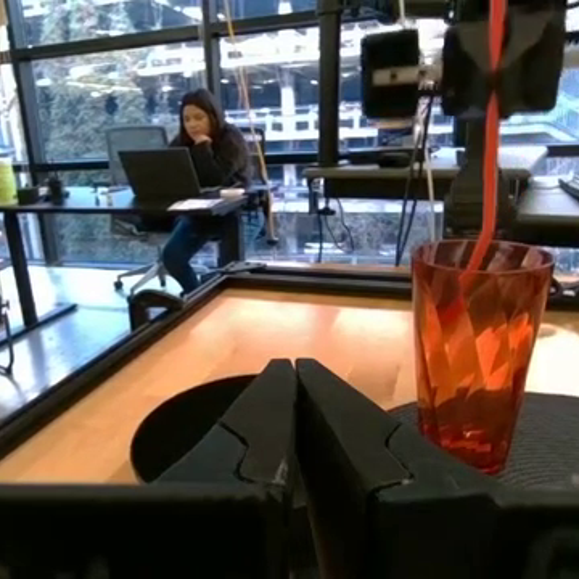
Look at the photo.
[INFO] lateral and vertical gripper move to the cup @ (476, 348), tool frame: 14 cm right / 9 cm down
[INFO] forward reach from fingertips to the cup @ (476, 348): 21 cm
